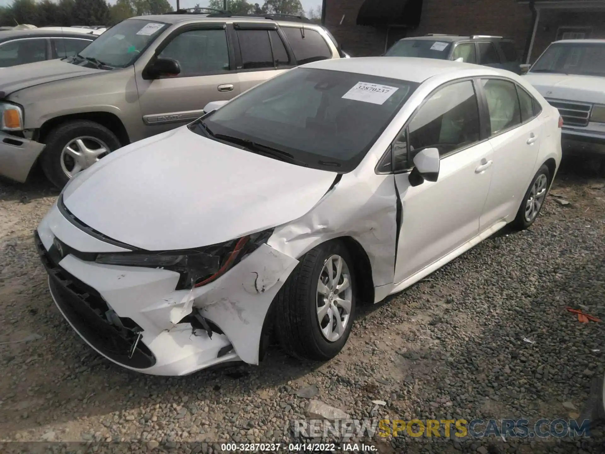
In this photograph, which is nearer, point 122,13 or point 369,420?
point 369,420

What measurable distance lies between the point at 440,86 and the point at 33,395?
3103 mm

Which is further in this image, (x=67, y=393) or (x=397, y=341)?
(x=397, y=341)

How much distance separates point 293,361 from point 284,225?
944 millimetres

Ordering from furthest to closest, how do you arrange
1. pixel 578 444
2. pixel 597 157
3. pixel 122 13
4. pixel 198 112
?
1. pixel 122 13
2. pixel 597 157
3. pixel 198 112
4. pixel 578 444

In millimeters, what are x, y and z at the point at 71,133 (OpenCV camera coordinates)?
(-2350, -952, 4824)

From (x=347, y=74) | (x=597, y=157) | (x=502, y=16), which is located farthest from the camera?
(x=502, y=16)

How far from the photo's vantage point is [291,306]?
2.49 metres

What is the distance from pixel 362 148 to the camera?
2865mm

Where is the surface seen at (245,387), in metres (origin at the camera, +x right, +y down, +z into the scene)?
(-0.31, 0.89, 2.64)

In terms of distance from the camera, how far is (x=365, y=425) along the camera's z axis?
97.3 inches

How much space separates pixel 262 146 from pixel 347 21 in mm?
20257

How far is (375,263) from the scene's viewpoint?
9.53 ft

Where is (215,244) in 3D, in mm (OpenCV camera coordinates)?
(-411, 83, 2250)

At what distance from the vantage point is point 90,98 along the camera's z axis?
15.9 feet

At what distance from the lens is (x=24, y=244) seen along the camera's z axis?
13.0ft

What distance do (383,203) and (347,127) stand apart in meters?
0.60

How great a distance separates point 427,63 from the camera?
368cm

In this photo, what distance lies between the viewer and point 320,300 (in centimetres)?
267

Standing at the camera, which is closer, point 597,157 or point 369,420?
point 369,420

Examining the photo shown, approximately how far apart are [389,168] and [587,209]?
3.96 meters

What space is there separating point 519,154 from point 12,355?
4014mm

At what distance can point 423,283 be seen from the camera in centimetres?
381
